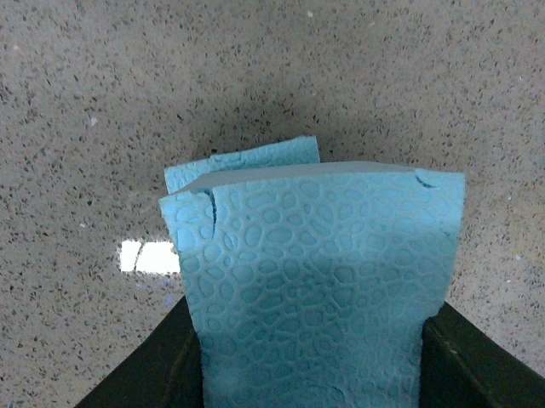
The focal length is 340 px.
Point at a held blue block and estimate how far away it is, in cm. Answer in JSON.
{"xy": [315, 290], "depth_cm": 6.7}
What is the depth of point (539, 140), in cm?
20.9
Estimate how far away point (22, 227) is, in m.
0.172
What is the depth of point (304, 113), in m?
0.186
